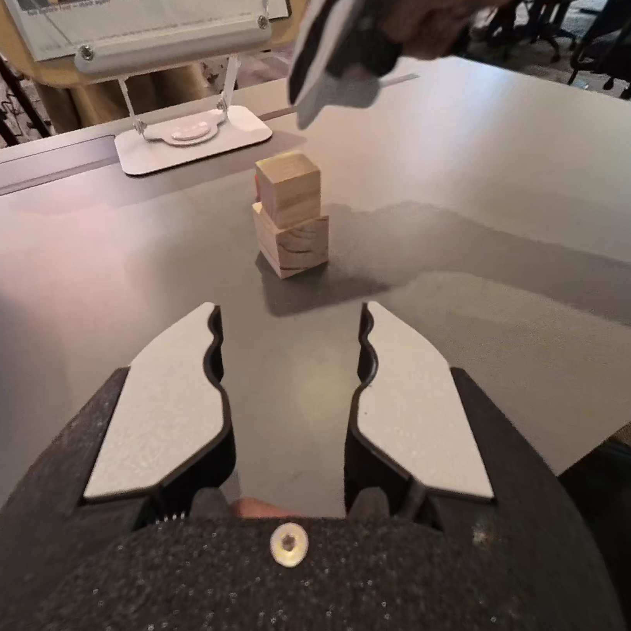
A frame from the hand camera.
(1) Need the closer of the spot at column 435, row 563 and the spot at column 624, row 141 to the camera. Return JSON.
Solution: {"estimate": "spot at column 435, row 563"}
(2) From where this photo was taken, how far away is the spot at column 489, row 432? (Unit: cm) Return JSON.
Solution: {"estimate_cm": 7.4}
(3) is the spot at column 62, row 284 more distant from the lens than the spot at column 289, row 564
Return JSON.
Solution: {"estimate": true}
